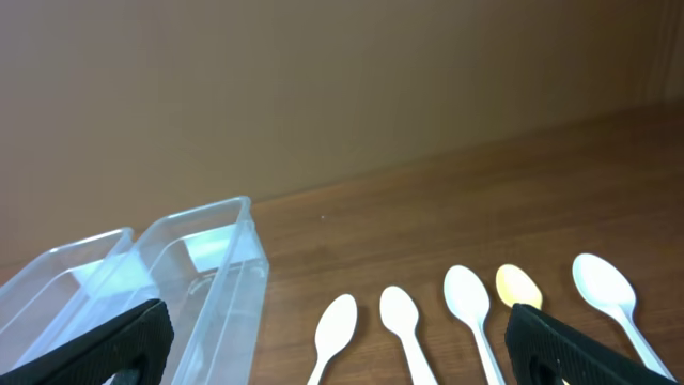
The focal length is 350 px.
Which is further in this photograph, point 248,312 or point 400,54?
point 400,54

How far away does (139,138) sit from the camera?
57.8cm

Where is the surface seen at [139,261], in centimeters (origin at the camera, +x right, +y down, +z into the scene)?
(-22.7, 8.0, 39.1)

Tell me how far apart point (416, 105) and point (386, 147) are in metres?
0.085

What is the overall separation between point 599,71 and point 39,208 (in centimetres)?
99.9

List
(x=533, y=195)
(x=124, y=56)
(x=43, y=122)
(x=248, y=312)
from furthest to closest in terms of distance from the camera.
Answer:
(x=43, y=122) > (x=124, y=56) > (x=533, y=195) > (x=248, y=312)

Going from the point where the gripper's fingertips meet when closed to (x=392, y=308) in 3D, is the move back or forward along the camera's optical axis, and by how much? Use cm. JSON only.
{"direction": "forward", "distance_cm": 23.5}

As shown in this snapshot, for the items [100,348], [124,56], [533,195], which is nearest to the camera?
[100,348]

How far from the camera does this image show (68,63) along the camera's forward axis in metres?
0.518

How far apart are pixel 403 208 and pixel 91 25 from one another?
519 mm

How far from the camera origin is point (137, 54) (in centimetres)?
51.5

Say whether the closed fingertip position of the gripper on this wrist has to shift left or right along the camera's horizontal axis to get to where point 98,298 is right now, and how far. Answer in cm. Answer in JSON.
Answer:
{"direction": "left", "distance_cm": 23.2}

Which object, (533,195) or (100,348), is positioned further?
(533,195)

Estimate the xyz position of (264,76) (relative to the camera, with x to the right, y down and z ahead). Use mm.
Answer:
(-115, -178, 536)

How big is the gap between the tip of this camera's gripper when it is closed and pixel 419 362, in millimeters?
218

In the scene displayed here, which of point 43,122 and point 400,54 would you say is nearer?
point 400,54

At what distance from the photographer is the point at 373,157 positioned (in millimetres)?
607

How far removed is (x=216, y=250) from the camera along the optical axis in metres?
0.452

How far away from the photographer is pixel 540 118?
58.1cm

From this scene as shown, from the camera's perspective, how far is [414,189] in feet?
1.731

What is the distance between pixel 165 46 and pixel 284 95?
18.8cm

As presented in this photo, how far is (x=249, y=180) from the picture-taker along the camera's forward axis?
621mm

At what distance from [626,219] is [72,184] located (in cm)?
81.9

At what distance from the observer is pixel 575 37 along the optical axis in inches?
20.55

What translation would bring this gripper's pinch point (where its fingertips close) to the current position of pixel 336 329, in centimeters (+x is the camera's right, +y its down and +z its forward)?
(-0.2, 9.3, 22.5)

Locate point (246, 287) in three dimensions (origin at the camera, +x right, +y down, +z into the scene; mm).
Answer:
(-93, 97, 349)

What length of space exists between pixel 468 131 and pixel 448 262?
30.0 centimetres
